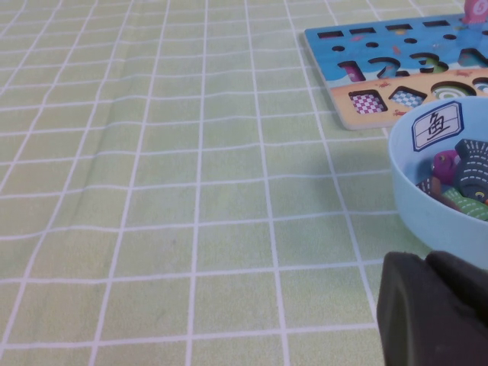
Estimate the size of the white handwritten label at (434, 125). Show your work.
Physical span ≈ 3.6 cm
Endpoints: (412, 136), (461, 114)
Span in the image = sqrt((461 - 412)^2 + (136 - 114)^2) = 54 px
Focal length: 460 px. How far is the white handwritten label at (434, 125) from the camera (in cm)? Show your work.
Distance from the camera = focal length * physical span / span in the image = 460 * 3.6 / 54 = 30.7 cm
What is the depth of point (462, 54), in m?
0.435
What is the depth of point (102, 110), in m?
0.411
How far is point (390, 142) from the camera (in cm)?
26.9
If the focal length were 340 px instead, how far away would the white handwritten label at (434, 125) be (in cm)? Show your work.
Distance from the camera = focal length * physical span / span in the image = 340 * 3.6 / 54 = 22.7 cm
